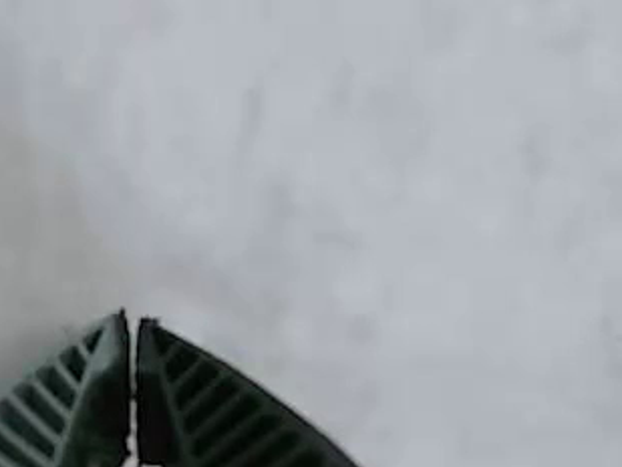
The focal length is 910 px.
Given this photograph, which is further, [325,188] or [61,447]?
[325,188]

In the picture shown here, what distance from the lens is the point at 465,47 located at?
0.124m

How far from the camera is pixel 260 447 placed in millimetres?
101

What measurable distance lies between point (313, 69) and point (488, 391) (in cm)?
5.1

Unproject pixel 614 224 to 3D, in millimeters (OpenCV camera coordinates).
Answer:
(40, -1, 129)

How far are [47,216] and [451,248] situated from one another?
0.183 ft

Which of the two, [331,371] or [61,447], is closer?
[61,447]

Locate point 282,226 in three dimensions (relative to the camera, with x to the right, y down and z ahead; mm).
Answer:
(-4, -1, 125)

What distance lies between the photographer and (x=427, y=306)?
0.423 feet

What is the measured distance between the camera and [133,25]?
0.119 meters

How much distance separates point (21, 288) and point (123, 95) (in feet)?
0.101

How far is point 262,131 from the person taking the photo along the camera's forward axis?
4.85 inches

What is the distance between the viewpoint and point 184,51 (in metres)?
0.120

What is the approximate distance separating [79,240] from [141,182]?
1.2cm

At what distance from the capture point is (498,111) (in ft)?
0.412

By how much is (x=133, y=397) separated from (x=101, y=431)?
0.046ft

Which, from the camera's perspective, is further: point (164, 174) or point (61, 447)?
point (164, 174)

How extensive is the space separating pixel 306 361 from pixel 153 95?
1.67 inches

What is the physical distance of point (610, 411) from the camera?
13.4cm

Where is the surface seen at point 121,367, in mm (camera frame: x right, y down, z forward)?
(-24, 17, 114)

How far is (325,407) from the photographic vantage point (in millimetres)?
130
